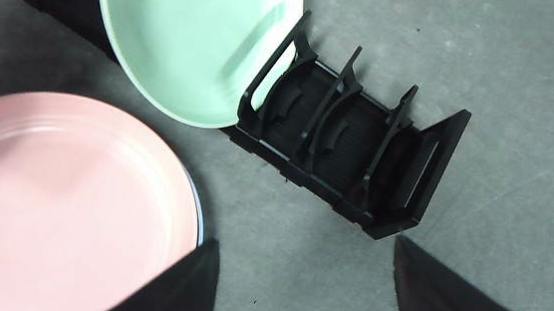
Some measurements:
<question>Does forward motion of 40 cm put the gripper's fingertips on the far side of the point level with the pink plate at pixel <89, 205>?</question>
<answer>yes</answer>
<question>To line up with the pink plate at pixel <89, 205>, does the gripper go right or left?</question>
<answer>left</answer>
